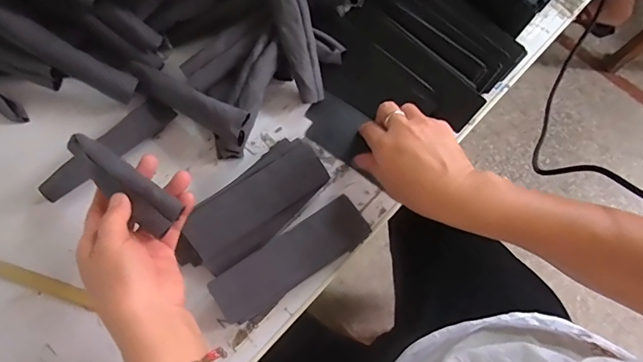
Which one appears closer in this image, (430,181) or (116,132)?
(430,181)

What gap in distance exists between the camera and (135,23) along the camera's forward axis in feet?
1.56

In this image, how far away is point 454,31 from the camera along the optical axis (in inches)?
19.78

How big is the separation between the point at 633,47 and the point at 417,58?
1.27m

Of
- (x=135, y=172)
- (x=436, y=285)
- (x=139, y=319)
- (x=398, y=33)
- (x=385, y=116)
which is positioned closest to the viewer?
(x=139, y=319)

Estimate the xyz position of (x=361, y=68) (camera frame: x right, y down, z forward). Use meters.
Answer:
(0.044, -0.124, 0.508)

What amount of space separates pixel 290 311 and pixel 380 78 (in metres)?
0.27

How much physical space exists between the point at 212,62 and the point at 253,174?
0.13m

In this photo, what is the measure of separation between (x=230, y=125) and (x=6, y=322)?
0.942 ft

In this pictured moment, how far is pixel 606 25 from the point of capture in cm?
131.5

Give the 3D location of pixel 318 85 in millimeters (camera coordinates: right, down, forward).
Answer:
(-3, -103, 496)

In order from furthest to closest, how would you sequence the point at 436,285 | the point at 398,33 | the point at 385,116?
the point at 436,285 > the point at 398,33 > the point at 385,116

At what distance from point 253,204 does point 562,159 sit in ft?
3.86

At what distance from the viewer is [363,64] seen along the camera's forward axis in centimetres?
50.7

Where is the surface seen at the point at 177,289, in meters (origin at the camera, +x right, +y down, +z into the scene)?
(-0.117, 0.089, 0.374)

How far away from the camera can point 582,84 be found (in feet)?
4.62

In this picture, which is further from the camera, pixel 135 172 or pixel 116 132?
pixel 116 132

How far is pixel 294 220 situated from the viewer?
476 millimetres

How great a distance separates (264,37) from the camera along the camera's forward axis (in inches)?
18.80

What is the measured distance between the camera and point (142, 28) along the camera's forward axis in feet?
1.57

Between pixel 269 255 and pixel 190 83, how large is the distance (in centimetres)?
19.7

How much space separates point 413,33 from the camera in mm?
498

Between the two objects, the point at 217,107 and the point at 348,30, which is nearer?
the point at 217,107
